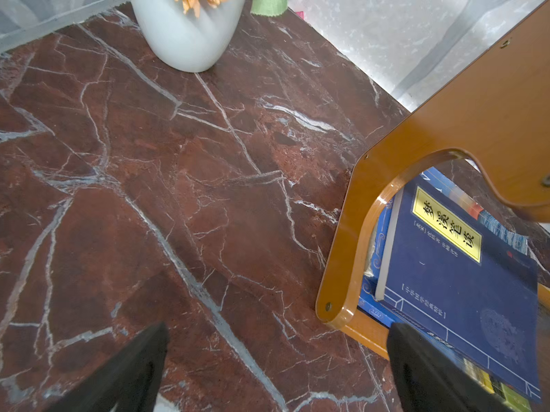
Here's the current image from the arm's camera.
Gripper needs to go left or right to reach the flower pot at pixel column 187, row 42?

Left

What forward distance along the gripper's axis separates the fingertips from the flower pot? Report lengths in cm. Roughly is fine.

17 cm

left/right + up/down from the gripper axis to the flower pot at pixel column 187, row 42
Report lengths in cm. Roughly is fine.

Left by 8 cm / up by 12 cm

